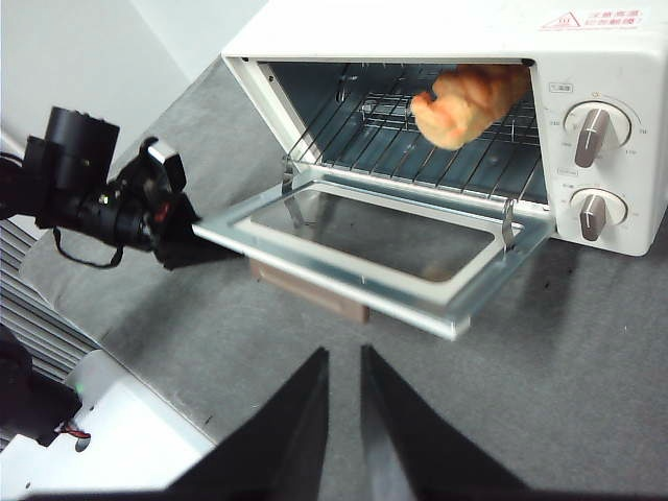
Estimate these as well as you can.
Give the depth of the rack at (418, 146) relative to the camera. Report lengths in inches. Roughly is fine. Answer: 20 in
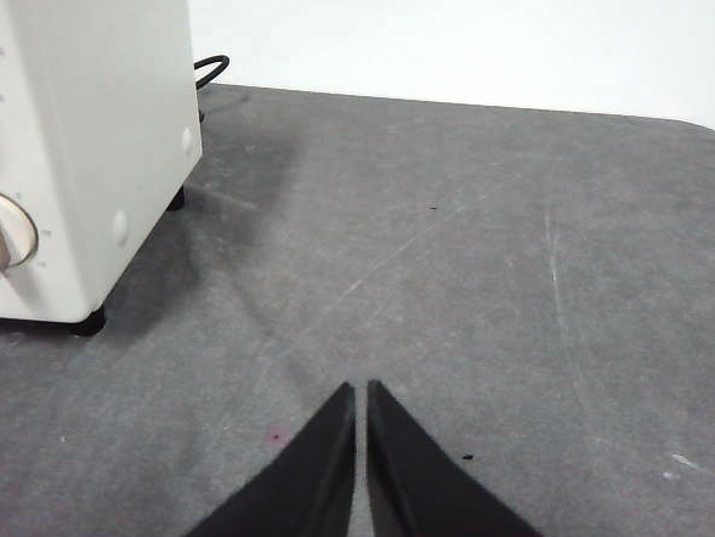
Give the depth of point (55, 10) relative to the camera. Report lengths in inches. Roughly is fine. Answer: 8 in
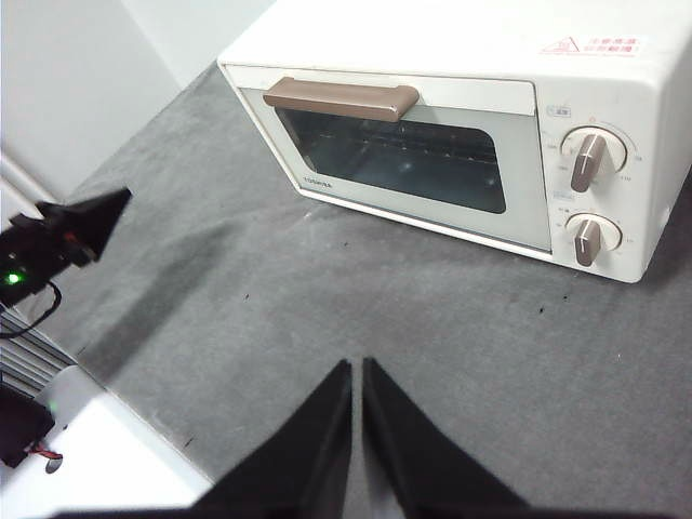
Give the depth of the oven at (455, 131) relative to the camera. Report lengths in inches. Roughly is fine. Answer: 14 in
